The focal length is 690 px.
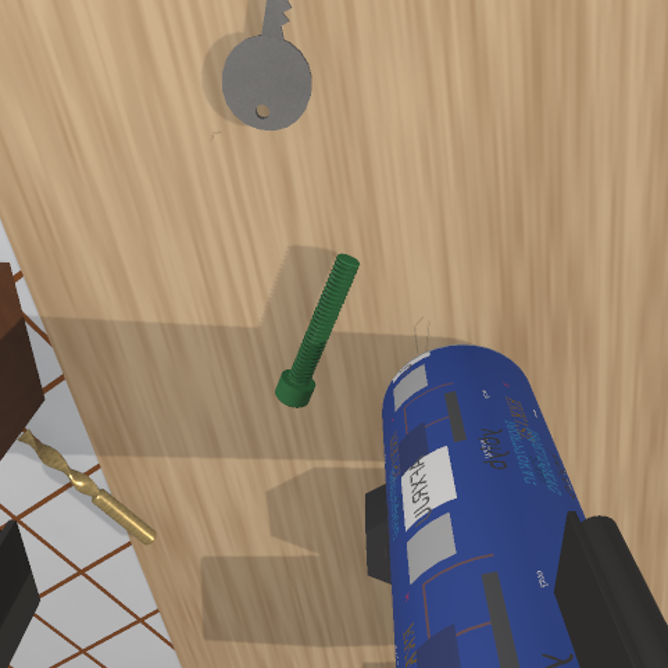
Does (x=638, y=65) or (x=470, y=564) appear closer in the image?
(x=470, y=564)

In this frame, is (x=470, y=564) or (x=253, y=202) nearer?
(x=470, y=564)

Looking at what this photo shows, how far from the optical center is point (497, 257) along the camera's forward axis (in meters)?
0.220

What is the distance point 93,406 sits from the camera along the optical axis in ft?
0.823

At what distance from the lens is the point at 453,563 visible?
0.150m

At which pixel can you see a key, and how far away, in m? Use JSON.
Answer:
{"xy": [268, 65], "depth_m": 0.192}

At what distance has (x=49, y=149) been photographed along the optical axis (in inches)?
8.20

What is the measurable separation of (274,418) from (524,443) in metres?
0.099

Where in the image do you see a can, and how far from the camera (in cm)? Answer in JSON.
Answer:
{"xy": [477, 547], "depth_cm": 15.0}

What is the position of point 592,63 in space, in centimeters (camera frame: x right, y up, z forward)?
(7.2, 7.6, 19.2)

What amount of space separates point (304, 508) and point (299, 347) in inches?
2.84

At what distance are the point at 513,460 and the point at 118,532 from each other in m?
0.175

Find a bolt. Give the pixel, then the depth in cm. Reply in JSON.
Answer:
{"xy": [317, 335], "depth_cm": 22.4}

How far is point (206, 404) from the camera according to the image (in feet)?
0.817

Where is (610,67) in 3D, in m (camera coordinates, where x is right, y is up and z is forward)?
(0.078, 0.075, 0.192)

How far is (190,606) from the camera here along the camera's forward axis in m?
0.298

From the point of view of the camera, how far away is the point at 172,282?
0.745 ft

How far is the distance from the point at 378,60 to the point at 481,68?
29mm

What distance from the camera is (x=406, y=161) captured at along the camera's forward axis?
0.206m
